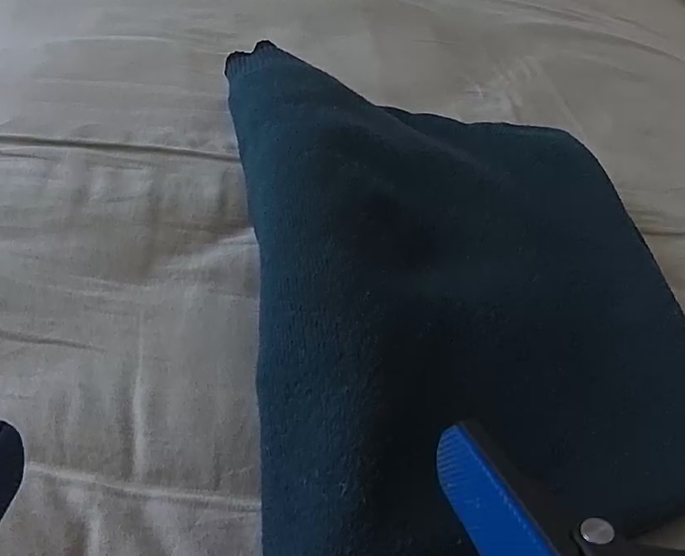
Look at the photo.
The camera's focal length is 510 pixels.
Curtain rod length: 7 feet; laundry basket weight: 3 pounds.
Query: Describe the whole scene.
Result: A dark teal knitted fabric item, which looks like a folded garment, lies on a wrinkled beige cloth surface that looks like a bed. A gripper finger with a blue ridged pad and a silver screw reaches in from the bottom right. A dark rounded shape, probably the other finger, shows at the lower left edge.
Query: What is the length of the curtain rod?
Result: 7 feet
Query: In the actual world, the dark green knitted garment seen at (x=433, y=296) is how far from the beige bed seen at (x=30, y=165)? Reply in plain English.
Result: 9.6 inches or so.
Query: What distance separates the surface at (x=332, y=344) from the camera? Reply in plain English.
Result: That's 6.7 inches.
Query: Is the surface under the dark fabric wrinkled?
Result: Yes, it has wrinkles.
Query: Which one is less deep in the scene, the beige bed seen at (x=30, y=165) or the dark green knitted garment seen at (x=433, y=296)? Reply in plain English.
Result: The dark green knitted garment, it seems.
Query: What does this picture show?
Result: It shows a dark teal knitted item lying on wrinkled beige bedding, with parts of a gripper at the edges of the view.
